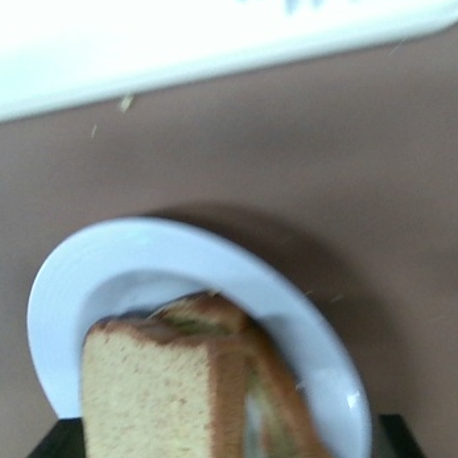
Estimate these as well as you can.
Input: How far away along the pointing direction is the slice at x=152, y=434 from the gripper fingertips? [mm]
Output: 88 millimeters ahead.
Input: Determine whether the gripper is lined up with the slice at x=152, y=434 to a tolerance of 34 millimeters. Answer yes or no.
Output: No.
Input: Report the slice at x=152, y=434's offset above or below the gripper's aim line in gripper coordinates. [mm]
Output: It's 49 millimeters down.
